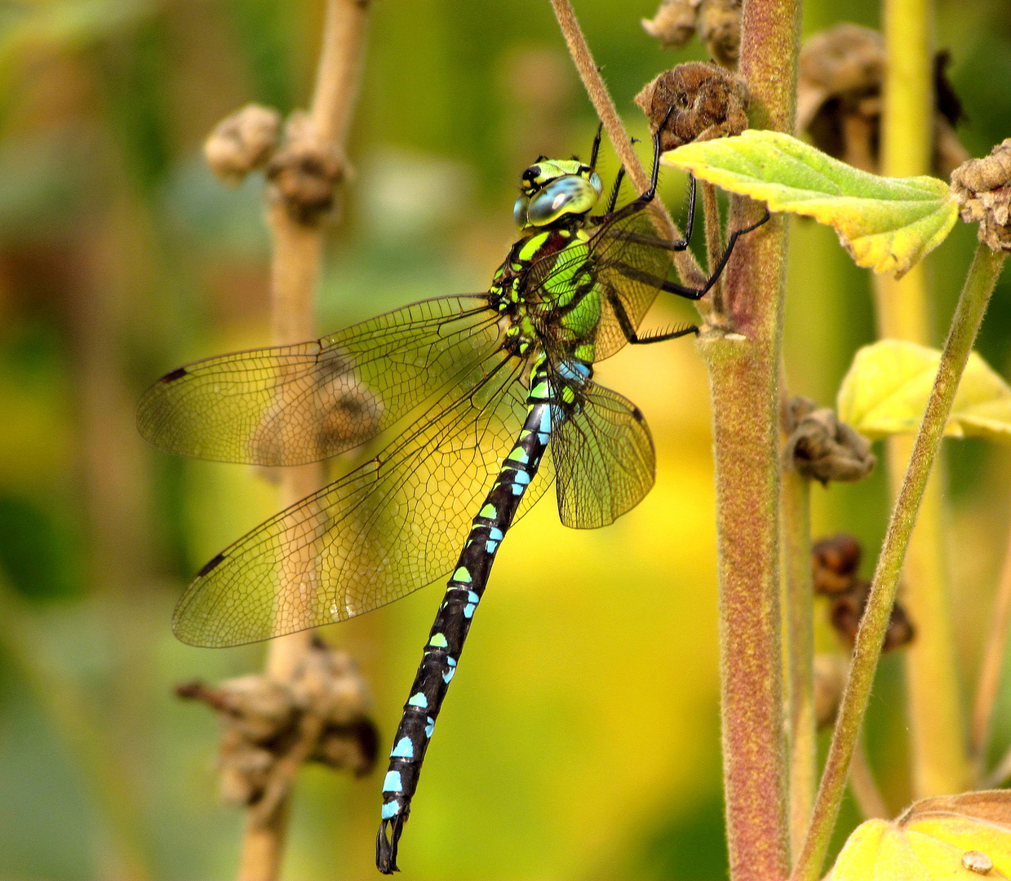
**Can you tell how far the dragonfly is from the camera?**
Approximately 17.4 centimetres.

